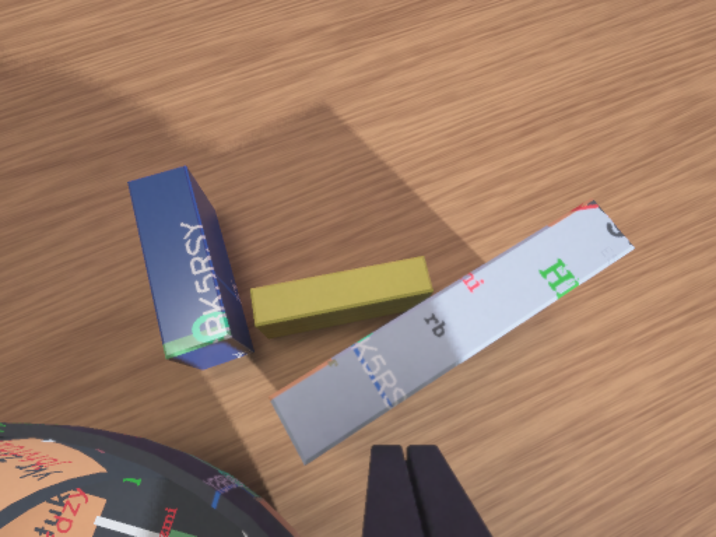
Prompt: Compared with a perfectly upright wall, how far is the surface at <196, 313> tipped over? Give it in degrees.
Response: 90

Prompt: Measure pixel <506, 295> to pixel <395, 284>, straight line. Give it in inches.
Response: 1.8

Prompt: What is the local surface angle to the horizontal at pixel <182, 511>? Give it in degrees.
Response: 0

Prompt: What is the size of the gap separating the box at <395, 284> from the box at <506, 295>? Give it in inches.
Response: 0.2

